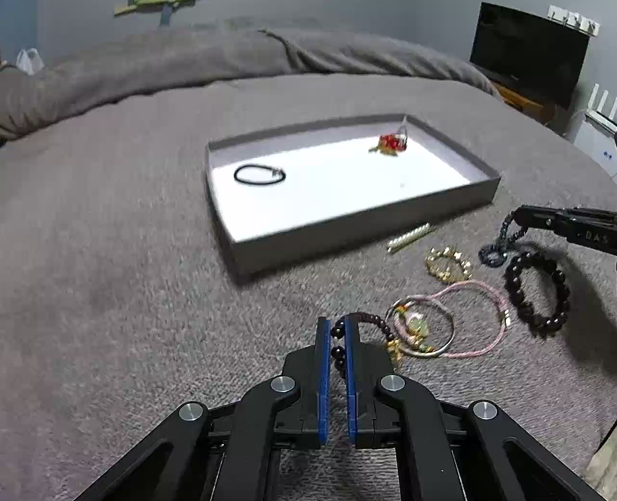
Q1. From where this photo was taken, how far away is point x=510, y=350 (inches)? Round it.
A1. 7in.

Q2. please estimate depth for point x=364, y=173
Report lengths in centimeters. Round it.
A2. 34cm.

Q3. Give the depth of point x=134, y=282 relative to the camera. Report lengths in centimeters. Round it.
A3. 22cm.

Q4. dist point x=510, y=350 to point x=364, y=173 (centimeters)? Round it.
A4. 25cm.

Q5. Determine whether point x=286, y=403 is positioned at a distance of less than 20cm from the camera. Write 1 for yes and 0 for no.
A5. 1

